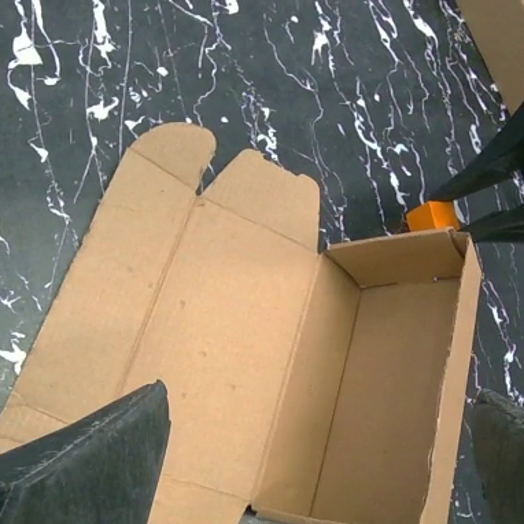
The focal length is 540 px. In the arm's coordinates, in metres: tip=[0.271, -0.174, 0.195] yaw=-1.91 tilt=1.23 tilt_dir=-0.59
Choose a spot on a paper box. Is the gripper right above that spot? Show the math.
Paper box: pixel (294, 372)
Spot straight below the gripper: (133, 441)
Offset right in the image ≈ 0.096 m
Offset up in the image ≈ 0.049 m
Image right, in the arm's axes = (cos(yaw), sin(yaw)) = (cos(-1.91), sin(-1.91)) = (-0.333, -0.943)
Image up, in the arm's axes = (-sin(yaw), cos(yaw)) = (0.943, -0.333)
Move = offset right · image right + offset up · image up = 0.096 · (-0.333, -0.943) + 0.049 · (0.943, -0.333) = (0.014, -0.107) m
Goal = tip + move = (0.271, -0.174) + (0.014, -0.107) = (0.285, -0.281) m
Distance to move = √(0.014² + (-0.107)²) = 0.108 m
Lined up (within 0.02 m)? 0.108 ≥ 0.02, so no
